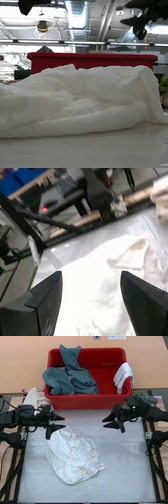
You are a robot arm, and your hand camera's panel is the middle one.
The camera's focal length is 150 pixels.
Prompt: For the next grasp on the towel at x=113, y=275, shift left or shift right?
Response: right

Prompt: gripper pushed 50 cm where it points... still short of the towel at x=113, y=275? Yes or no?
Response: no

